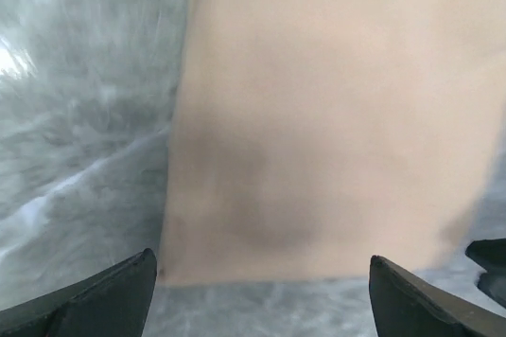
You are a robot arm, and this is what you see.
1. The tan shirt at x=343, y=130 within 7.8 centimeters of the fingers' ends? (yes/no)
no
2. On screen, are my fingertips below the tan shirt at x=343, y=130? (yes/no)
yes
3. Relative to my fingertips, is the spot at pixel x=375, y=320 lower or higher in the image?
lower
